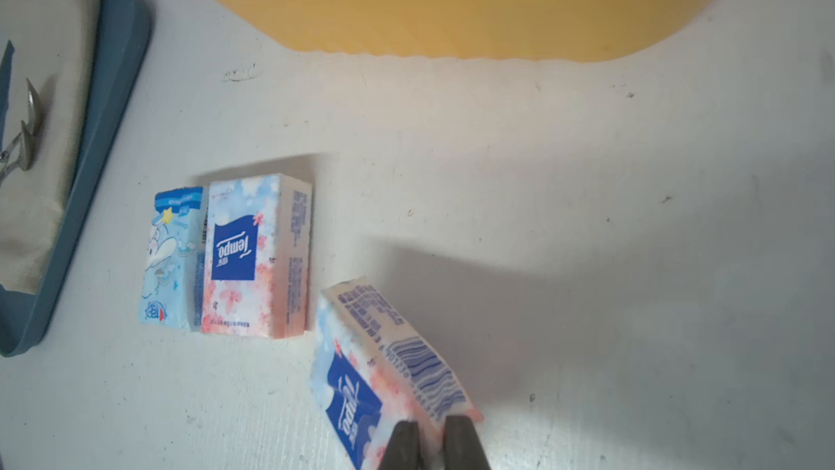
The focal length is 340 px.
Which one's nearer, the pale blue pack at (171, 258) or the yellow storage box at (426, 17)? the yellow storage box
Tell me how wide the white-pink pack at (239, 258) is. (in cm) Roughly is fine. about 5 cm
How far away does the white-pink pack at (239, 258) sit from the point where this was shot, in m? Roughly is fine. about 0.17 m
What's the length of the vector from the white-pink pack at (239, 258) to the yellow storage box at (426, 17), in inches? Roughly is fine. about 5 in
